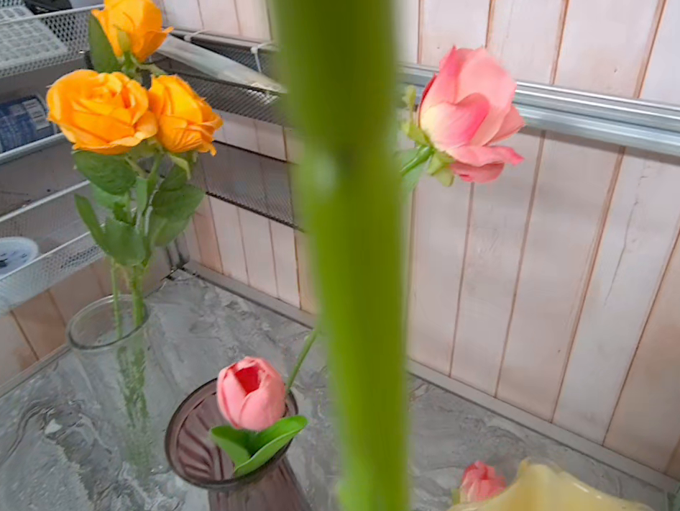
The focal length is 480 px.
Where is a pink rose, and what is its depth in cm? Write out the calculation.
Location: (469, 116)
Endpoints: (439, 67), (512, 164)
Span in the image = sqrt((512 - 439)^2 + (164 - 67)^2) = 121 px
True span: about 6.8 cm
Distance = focal length * true span / span in the image = 480 * 6.8 / 121 = 27.0 cm
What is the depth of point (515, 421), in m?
0.629
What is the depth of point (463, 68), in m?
0.277
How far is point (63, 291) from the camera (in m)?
0.753
